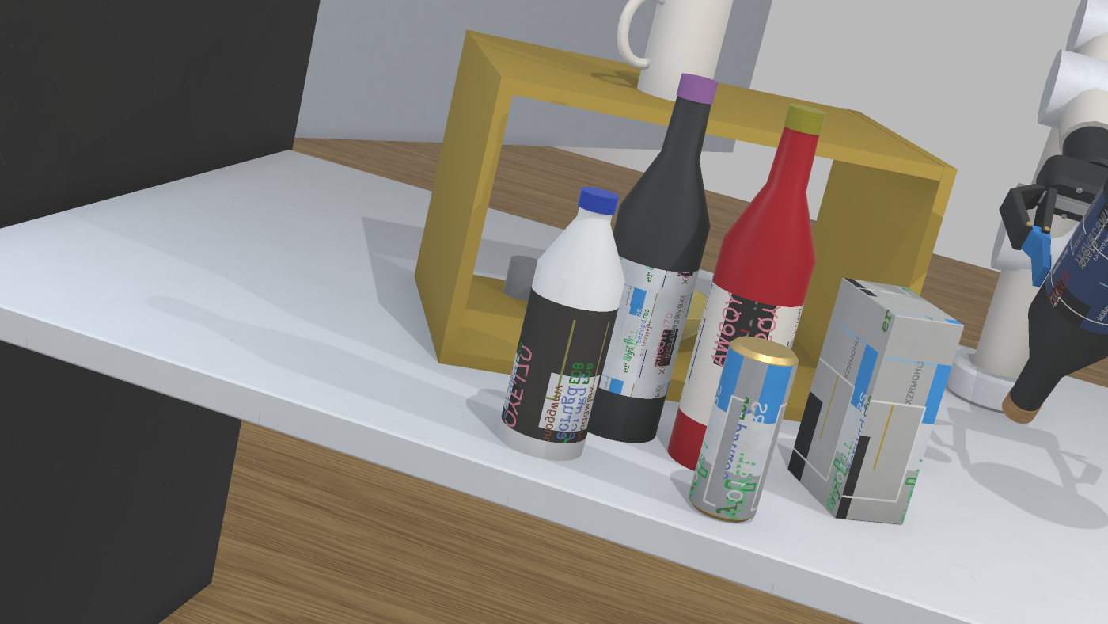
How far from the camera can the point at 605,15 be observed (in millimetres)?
6089

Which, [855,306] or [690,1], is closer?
[855,306]

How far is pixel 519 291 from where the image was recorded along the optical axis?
165.6 cm

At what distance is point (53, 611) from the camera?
187.0 cm

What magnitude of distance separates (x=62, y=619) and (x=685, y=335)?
82.3 cm

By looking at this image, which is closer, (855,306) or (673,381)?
(855,306)

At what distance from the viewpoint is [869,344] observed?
1.294 meters

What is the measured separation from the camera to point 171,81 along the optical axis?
177.4cm

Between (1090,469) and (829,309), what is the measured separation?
295 mm

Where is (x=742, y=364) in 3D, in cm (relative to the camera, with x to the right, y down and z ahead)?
(13.9, 3.9, 121.8)

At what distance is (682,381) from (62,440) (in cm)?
69.6

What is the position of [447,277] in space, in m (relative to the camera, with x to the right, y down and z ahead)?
(-0.095, -0.031, 1.484)

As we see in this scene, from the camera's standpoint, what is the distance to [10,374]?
1629 mm

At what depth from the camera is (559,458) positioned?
50.86 inches

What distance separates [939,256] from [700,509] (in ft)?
15.507

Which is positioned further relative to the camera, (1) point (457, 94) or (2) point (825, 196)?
(2) point (825, 196)

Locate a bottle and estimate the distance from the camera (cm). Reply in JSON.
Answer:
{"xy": [754, 278], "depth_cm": 129.2}

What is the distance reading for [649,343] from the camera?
134.3 cm
